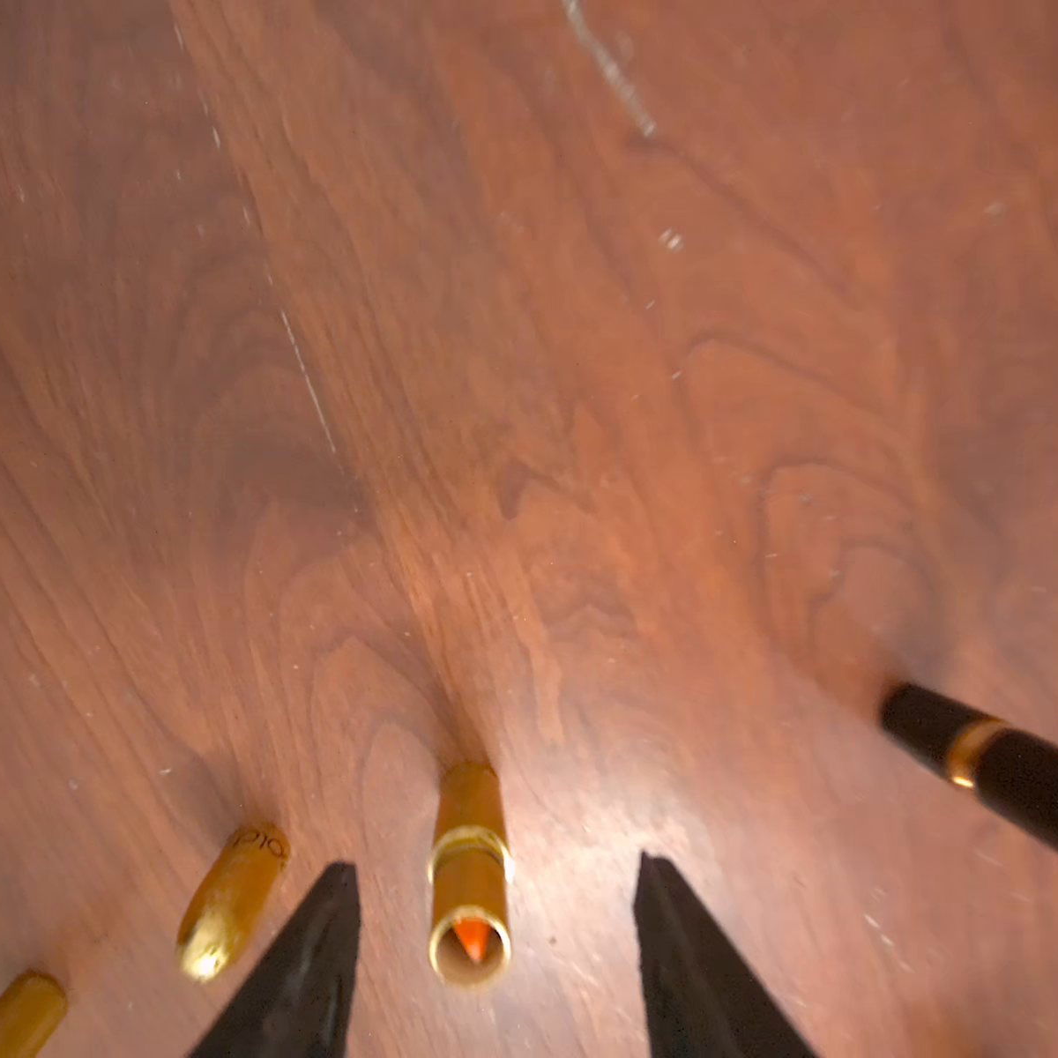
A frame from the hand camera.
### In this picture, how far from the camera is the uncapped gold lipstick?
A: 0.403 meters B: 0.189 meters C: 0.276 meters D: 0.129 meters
D

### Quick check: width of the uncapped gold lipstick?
0.018 meters

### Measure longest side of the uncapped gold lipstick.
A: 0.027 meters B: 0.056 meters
B

